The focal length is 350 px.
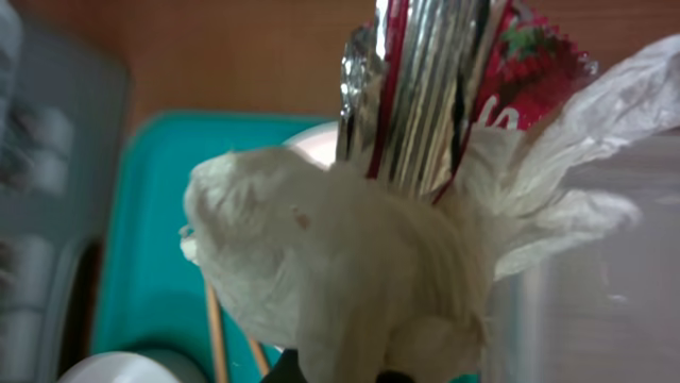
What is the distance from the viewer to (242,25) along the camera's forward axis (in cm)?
28.2

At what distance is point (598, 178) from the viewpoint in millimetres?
224

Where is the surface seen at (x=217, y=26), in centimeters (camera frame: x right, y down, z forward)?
(-9.9, -13.6, 28.4)

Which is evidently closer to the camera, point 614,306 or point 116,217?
point 614,306

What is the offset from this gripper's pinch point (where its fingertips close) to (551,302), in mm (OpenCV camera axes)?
(135, 36, 120)

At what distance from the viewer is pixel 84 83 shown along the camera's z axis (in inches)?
10.49

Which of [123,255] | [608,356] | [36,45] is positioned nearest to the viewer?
[608,356]

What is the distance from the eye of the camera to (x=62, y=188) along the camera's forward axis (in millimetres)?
257

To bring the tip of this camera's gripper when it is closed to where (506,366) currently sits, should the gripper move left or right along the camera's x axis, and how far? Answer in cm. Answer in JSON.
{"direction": "right", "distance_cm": 11.2}

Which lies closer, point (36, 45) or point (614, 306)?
point (614, 306)

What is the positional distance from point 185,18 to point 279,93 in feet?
0.35

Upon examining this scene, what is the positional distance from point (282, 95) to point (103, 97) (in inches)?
5.96

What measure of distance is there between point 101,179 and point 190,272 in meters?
0.11

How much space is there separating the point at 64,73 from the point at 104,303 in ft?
0.58

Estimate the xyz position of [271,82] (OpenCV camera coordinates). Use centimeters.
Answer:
(-5.2, -8.5, 27.4)

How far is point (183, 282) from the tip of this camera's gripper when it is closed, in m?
0.21

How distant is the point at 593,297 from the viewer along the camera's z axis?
0.692ft

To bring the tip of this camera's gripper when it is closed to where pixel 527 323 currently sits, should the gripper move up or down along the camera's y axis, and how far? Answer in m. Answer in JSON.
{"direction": "down", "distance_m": 0.051}

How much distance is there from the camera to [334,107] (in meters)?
0.27

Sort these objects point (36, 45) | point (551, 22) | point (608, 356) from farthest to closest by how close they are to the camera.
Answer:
point (551, 22)
point (36, 45)
point (608, 356)

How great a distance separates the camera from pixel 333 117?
26.6 centimetres

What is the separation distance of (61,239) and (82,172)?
5.3 centimetres

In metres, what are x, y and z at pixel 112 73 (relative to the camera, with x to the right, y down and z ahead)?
(-0.190, -0.098, 0.289)

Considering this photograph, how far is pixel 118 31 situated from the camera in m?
0.29

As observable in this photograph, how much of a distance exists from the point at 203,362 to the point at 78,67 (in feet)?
0.80

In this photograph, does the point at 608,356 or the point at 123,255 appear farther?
the point at 123,255

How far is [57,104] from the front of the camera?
248 mm
